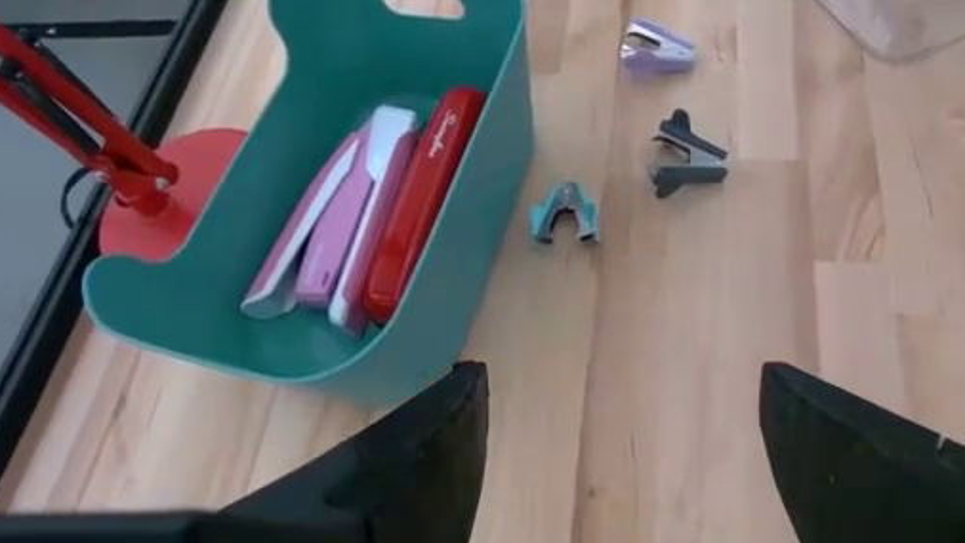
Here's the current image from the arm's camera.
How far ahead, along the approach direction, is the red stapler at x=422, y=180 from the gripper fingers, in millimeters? 294 millimeters.
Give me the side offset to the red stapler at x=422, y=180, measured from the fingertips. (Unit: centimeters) Left 10.7 centimeters.
